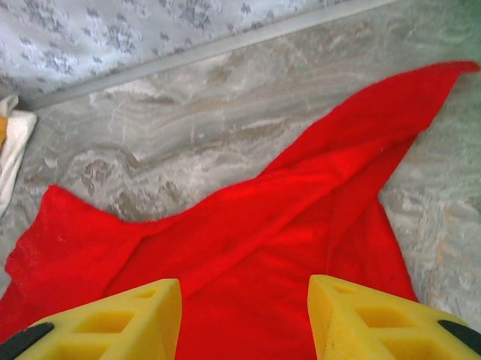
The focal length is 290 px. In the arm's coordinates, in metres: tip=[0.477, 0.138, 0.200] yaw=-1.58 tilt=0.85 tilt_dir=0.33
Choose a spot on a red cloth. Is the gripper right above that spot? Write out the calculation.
Red cloth: at (244, 251)
Where the gripper would land: (319, 287)
Offset right in the image ≈ -0.065 m
Offset up in the image ≈ 0.033 m
Image right, in the arm's axes = (cos(yaw), sin(yaw)) = (cos(-1.58), sin(-1.58)) = (-0.009, -1.000)
Image up, in the arm's axes = (-sin(yaw), cos(yaw)) = (1.000, -0.009)
Move = offset right * image right + offset up * image up = -0.065 * (-0.009, -1.000) + 0.033 * (1.000, -0.009) = (0.034, 0.065) m
Goal = tip + move = (0.477, 0.138) + (0.034, 0.065) = (0.511, 0.203) m
Distance to move = sqrt(0.034^2 + 0.065^2) = 0.073 m
Lined up (within 0.02 m)? 0.073 >= 0.02, so no
